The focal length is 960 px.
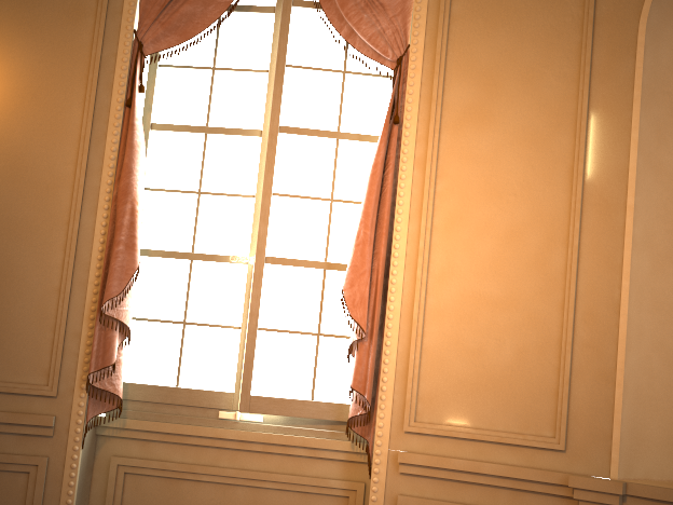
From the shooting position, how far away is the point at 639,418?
370 cm

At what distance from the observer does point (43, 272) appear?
437 cm

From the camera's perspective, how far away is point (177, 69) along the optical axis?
475cm

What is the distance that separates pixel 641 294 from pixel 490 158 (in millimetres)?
862

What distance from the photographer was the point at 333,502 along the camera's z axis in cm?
436

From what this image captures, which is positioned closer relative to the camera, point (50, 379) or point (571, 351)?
point (571, 351)

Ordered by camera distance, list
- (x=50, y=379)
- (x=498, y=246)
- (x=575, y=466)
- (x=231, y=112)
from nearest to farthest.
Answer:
(x=575, y=466)
(x=498, y=246)
(x=50, y=379)
(x=231, y=112)

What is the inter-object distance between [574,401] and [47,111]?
2671mm

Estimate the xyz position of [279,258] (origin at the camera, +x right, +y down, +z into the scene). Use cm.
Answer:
(-26, 3, 444)

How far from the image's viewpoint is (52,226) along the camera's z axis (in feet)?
14.4

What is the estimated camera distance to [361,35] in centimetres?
436

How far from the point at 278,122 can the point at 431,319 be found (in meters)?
1.20

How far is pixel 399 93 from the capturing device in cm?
430

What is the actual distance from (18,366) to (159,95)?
1456 mm

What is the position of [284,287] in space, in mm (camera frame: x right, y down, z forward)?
(-241, 162, 4436)

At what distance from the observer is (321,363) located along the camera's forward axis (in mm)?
4400

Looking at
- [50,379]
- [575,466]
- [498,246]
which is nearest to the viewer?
[575,466]

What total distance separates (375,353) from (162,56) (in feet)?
6.11

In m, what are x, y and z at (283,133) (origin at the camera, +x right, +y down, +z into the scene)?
(-0.25, -0.56, 4.51)

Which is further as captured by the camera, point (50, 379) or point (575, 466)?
point (50, 379)

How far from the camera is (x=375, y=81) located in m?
4.56

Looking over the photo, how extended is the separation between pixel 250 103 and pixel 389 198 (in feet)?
3.07

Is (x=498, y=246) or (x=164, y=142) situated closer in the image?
(x=498, y=246)
